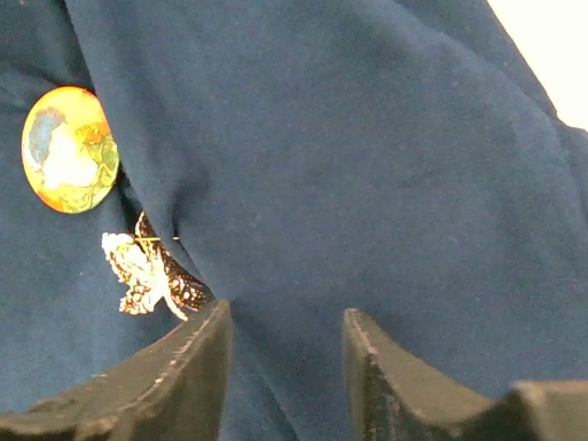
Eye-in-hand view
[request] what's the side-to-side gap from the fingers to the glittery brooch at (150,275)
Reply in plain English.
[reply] I need to move sideways to line up with the glittery brooch at (150,275), and the move is 1.6 inches left.
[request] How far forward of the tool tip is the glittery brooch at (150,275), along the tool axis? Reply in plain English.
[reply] The forward offset of the glittery brooch at (150,275) from the gripper's fingertips along the gripper's pointing direction is 0.4 inches.
